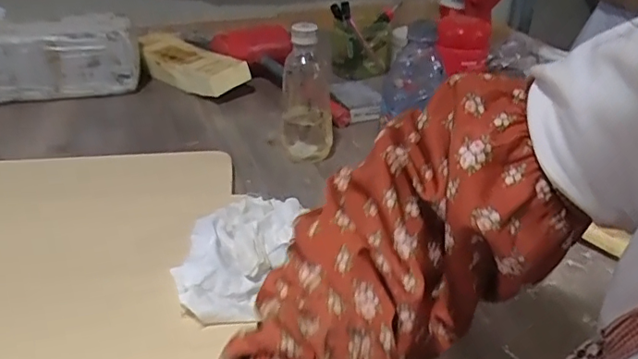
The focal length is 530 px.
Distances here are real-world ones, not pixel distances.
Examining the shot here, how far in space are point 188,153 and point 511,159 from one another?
0.470m

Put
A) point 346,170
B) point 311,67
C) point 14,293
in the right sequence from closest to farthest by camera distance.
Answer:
1. point 346,170
2. point 14,293
3. point 311,67

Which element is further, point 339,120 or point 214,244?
point 339,120

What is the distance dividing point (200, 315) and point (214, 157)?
295mm

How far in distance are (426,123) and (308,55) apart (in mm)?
352

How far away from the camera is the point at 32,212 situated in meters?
0.490

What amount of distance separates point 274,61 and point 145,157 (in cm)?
35.2

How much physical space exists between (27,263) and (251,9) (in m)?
0.874

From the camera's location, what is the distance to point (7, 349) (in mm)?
362

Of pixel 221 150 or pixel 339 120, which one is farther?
pixel 339 120

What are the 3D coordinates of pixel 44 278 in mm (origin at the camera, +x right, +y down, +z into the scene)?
(-217, 79, 422)

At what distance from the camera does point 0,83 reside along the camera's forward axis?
0.764 m

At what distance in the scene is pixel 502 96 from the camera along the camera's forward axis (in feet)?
0.875

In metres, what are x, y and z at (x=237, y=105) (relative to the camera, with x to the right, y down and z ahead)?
(-0.124, -0.113, 0.807)

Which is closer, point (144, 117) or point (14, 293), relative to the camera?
point (14, 293)

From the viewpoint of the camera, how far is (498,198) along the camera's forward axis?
25.2 centimetres

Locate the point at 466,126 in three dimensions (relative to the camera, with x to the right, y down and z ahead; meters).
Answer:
(0.071, -0.026, 0.256)

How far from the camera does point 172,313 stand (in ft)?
1.309

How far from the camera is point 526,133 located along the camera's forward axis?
0.254 meters

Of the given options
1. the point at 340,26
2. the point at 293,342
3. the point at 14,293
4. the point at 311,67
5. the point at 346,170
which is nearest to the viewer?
the point at 293,342

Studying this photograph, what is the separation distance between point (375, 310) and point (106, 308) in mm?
236

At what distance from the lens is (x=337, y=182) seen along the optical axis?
0.309m

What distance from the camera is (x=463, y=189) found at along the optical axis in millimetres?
251
